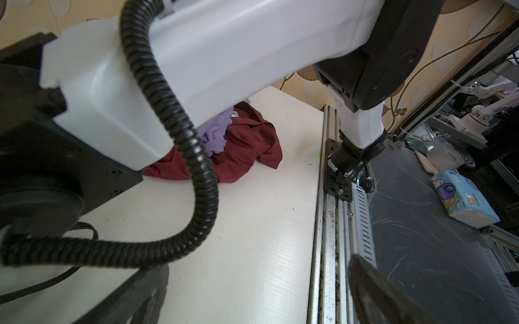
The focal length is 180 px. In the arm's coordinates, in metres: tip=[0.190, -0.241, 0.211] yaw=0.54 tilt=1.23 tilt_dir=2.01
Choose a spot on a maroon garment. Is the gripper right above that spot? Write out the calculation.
Maroon garment: pixel (251, 137)
Going straight down, the gripper lands at: (214, 313)
Error right in the picture ~ 0.032 m
Error up in the picture ~ 0.294 m
Picture right, in the arm's axes = (cos(yaw), sin(yaw)) = (cos(0.54), sin(0.54)) = (0.858, 0.514)
Picture up, in the arm's axes = (-sin(yaw), cos(yaw)) = (-0.514, 0.858)
Move = error right * picture right + error up * picture up = 0.032 * (0.858, 0.514) + 0.294 * (-0.514, 0.858) = (-0.124, 0.269) m
Target = tip + move = (0.190, -0.241) + (-0.124, 0.269) = (0.066, 0.028) m
Distance to move = sqrt((-0.124)**2 + 0.269**2) = 0.296 m
Lined up (within 0.02 m)? 0.296 >= 0.02, so no
